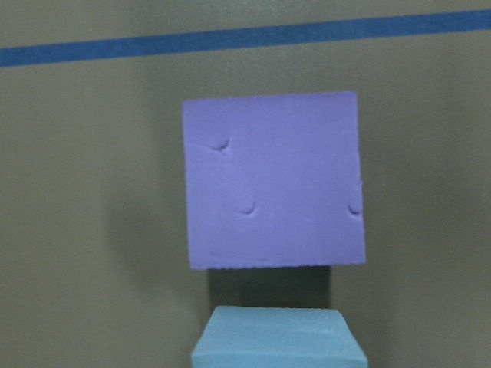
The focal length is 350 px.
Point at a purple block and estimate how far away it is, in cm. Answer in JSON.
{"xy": [273, 180], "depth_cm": 12.2}
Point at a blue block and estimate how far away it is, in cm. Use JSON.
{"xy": [242, 336], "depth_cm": 13.6}
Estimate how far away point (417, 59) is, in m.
0.177
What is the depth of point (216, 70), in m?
0.182
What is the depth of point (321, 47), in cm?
17.9
